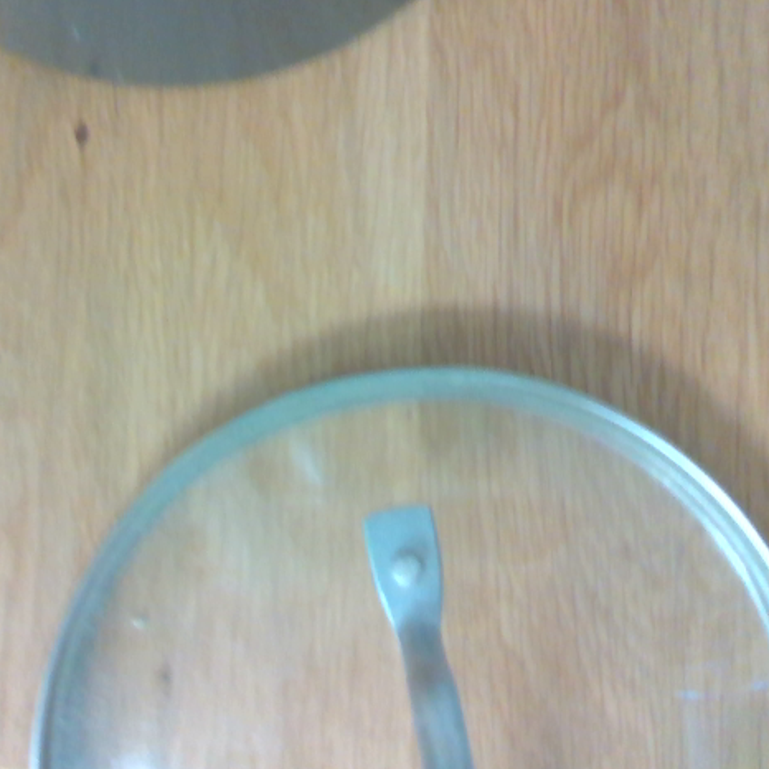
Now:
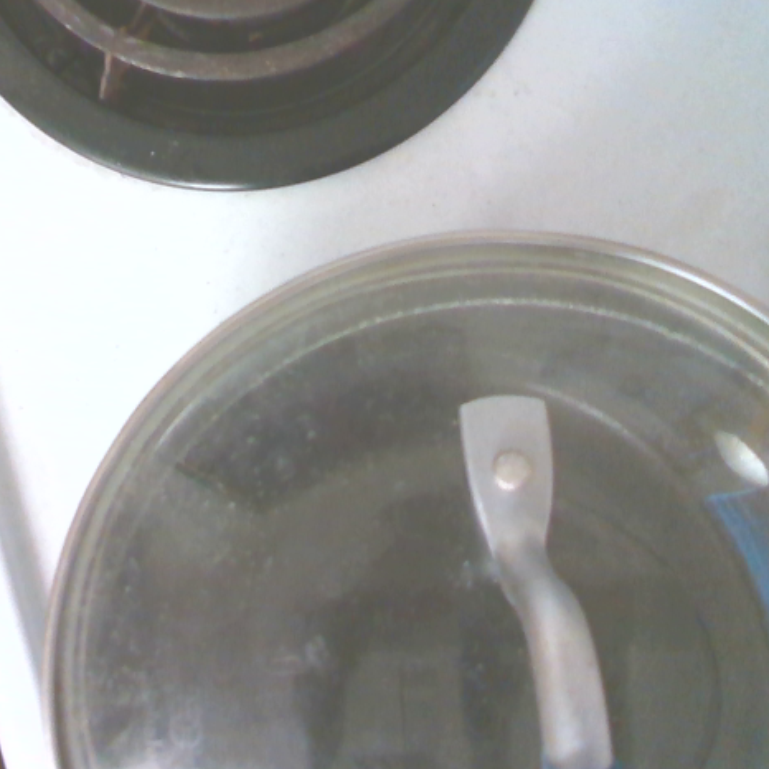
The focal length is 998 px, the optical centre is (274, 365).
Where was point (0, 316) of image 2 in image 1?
out of view
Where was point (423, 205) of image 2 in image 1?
out of view
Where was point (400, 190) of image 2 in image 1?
out of view
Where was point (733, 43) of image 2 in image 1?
out of view
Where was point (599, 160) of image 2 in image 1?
out of view
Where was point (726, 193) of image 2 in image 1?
out of view
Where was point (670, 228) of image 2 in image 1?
out of view
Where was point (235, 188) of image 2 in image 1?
out of view
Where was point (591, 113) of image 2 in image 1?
out of view
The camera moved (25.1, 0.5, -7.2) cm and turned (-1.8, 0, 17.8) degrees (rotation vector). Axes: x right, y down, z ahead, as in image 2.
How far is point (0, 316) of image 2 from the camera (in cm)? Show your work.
Same point in image 1: out of view, so can't triangulate
Estimated depth ≈ 29.3 cm
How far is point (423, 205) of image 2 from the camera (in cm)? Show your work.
Same point in image 1: out of view, so can't triangulate
Estimated depth ≈ 28.6 cm
